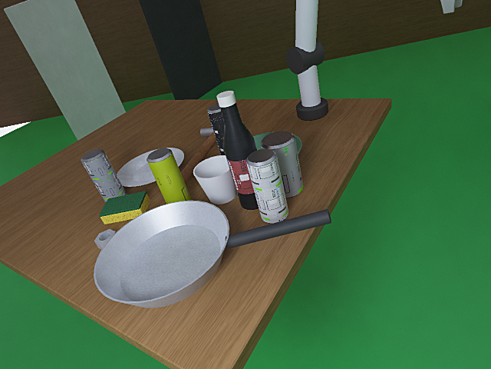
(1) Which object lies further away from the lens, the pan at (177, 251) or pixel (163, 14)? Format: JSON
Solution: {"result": "pixel (163, 14)"}
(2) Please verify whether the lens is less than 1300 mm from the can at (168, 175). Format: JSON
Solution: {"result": true}
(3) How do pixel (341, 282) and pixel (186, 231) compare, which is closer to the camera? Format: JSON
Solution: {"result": "pixel (186, 231)"}
